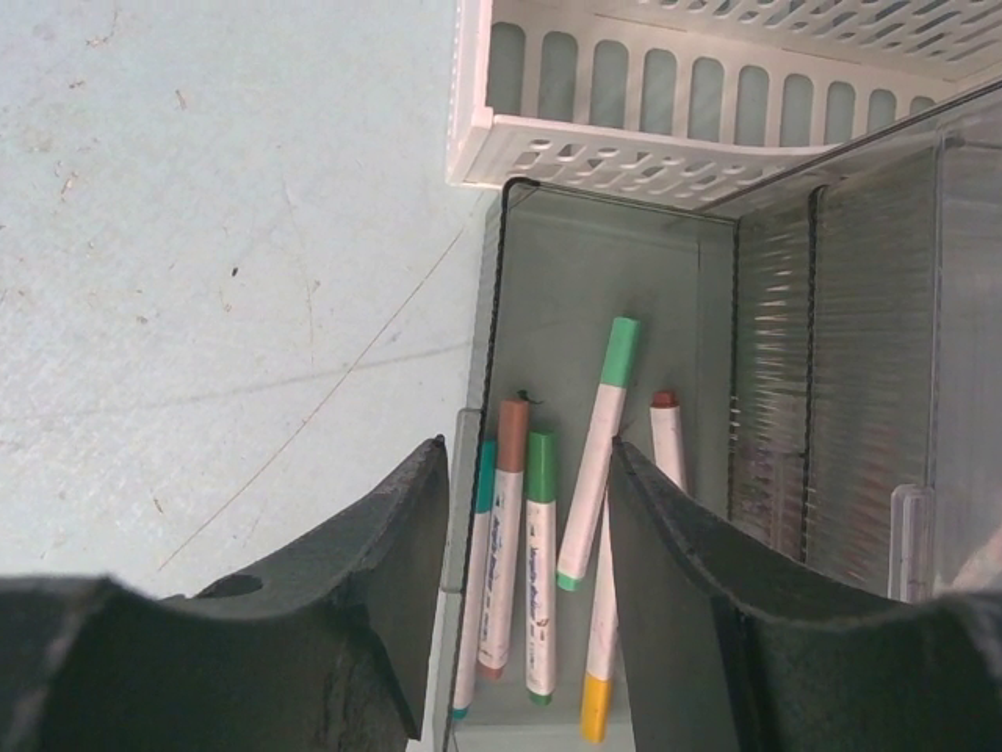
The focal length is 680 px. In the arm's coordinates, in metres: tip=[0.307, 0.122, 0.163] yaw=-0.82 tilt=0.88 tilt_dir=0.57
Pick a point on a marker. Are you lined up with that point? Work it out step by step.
Marker: pixel (605, 422)
Where the gripper would land if it went straight down: (458, 404)
Offset right in the image ≈ 0.063 m
Offset up in the image ≈ -0.008 m
Image right, in the arm's axes = (cos(yaw), sin(yaw)) = (cos(-0.82), sin(-0.82)) = (0.682, -0.731)
Image up, in the arm's axes = (-sin(yaw), cos(yaw)) = (0.731, 0.682)
Move = offset right × image right + offset up × image up = 0.063 × (0.682, -0.731) + (-0.008) × (0.731, 0.682) = (0.037, -0.052) m
Goal = tip + move = (0.307, 0.122) + (0.037, -0.052) = (0.344, 0.070) m
Distance to move = √(0.037² + (-0.052)²) = 0.064 m
Lined up (within 0.02 m)? 0.064 ≥ 0.02, so no
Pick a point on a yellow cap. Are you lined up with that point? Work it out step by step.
Yellow cap: pixel (595, 688)
Where the gripper would land if it went straight down: (458, 404)
Offset right in the image ≈ 0.061 m
Offset up in the image ≈ -0.129 m
Image right, in the arm's axes = (cos(yaw), sin(yaw)) = (cos(-0.82), sin(-0.82)) = (0.682, -0.731)
Image up, in the arm's axes = (-sin(yaw), cos(yaw)) = (0.731, 0.682)
Move = offset right × image right + offset up × image up = 0.061 × (0.682, -0.731) + (-0.129) × (0.731, 0.682) = (-0.053, -0.133) m
Goal = tip + move = (0.307, 0.122) + (-0.053, -0.133) = (0.254, -0.011) m
Distance to move = √((-0.053)² + (-0.133)²) = 0.143 m
Lined up (within 0.02 m)? 0.143 ≥ 0.02, so no
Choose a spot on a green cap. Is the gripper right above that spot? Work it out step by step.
Green cap: pixel (623, 337)
Where the gripper would land if it went straight down: (458, 404)
Offset right in the image ≈ 0.070 m
Offset up in the image ≈ 0.030 m
Image right, in the arm's axes = (cos(yaw), sin(yaw)) = (cos(-0.82), sin(-0.82)) = (0.682, -0.731)
Image up, in the arm's axes = (-sin(yaw), cos(yaw)) = (0.731, 0.682)
Move = offset right × image right + offset up × image up = 0.070 × (0.682, -0.731) + 0.030 × (0.731, 0.682) = (0.070, -0.031) m
Goal = tip + move = (0.307, 0.122) + (0.070, -0.031) = (0.377, 0.091) m
Distance to move = √(0.070² + (-0.031)²) = 0.077 m
Lined up (within 0.02 m)? 0.077 ≥ 0.02, so no
